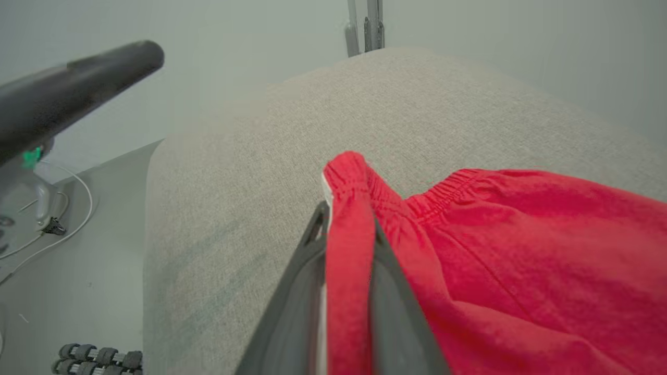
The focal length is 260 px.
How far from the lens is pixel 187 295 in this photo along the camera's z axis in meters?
0.202

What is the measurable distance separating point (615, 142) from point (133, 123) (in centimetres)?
111.6

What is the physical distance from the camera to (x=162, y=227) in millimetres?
260

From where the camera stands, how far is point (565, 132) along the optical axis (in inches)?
10.87

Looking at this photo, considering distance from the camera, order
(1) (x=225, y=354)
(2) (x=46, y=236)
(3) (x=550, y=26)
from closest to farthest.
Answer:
(1) (x=225, y=354), (3) (x=550, y=26), (2) (x=46, y=236)

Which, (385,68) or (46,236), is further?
(46,236)

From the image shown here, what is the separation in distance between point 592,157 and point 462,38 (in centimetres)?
57.1

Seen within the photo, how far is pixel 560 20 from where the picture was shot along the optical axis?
0.469 meters

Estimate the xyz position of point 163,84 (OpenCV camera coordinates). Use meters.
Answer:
(-0.558, -0.337, 0.826)

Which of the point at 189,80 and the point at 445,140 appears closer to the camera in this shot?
the point at 445,140

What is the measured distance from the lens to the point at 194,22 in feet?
2.502

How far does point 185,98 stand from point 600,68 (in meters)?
1.107

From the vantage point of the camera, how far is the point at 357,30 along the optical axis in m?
1.012

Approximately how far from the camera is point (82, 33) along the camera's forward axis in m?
0.626

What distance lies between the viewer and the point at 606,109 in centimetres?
46.4

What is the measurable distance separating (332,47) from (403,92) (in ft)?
2.486

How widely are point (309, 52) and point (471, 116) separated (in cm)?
82.8

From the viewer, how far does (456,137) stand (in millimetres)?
276

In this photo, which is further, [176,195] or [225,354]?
[176,195]

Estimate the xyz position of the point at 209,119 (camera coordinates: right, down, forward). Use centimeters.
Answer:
(-18.9, -10.3, 39.0)

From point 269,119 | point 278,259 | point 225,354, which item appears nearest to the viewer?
point 225,354

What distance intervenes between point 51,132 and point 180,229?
17.6cm

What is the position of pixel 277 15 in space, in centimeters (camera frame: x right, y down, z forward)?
(-18.6, -57.2, 84.4)
